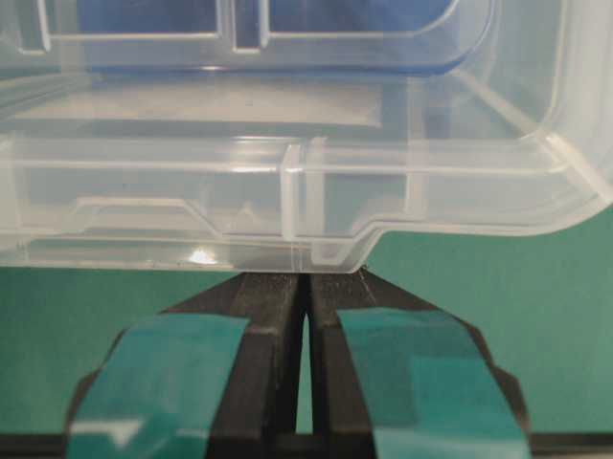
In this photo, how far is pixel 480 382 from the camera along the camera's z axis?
0.234 feet

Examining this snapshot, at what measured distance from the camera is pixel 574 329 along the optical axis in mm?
300

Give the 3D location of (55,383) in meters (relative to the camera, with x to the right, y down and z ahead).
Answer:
(-0.137, 0.090, 0.346)

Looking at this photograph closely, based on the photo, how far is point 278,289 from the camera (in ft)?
0.355

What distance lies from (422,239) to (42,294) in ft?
0.671

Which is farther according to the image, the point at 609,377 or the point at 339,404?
the point at 609,377

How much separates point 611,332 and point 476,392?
0.878ft

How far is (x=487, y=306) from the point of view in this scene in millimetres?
302

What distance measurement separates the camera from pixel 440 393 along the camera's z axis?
0.069 m

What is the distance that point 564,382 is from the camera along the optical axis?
1.011 feet

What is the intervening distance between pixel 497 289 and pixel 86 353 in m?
0.222

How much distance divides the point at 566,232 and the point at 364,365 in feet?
0.797

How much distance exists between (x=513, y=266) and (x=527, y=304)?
0.070ft

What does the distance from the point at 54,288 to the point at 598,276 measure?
10.96 inches

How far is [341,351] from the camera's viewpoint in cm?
8.0

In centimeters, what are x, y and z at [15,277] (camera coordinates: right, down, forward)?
(-15.2, 2.8, 33.0)

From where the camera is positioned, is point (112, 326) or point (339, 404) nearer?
point (339, 404)

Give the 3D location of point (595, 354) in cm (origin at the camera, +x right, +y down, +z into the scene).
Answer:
(14.9, 6.4, 30.2)

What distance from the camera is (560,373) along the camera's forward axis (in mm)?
307

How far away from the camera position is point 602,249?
0.943ft
